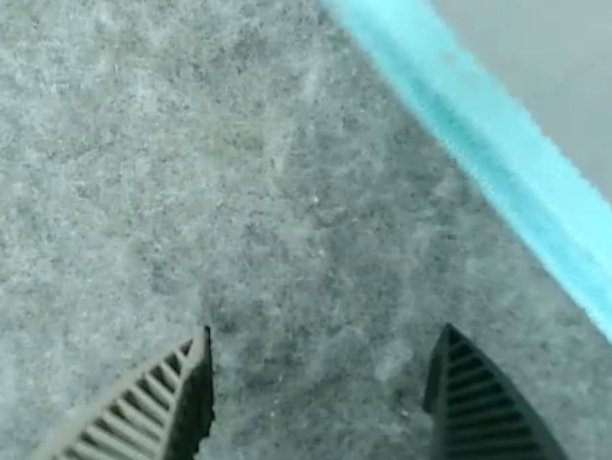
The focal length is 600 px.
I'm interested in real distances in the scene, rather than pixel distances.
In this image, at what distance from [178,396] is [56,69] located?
0.379 feet

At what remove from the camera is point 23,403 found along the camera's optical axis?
15.3cm

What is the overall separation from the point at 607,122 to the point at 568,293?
4.5 cm

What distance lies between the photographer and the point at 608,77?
0.537ft

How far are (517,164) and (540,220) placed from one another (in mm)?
16

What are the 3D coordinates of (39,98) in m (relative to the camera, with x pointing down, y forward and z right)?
(-0.038, 0.174, -0.076)

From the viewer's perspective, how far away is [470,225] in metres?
0.158

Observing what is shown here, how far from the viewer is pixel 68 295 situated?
159 mm

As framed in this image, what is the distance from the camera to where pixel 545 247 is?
0.513 ft

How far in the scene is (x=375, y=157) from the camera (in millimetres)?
164

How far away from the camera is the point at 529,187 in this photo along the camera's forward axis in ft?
0.519

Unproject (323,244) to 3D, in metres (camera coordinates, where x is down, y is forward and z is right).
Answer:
(0.004, 0.159, 0.005)

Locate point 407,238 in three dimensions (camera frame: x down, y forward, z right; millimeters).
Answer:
(2, 158, 26)

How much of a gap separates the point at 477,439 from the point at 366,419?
0.177 ft

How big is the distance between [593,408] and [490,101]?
0.081m

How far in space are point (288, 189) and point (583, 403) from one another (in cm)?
9.0

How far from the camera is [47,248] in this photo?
0.163 metres

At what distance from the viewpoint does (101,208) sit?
0.540 feet
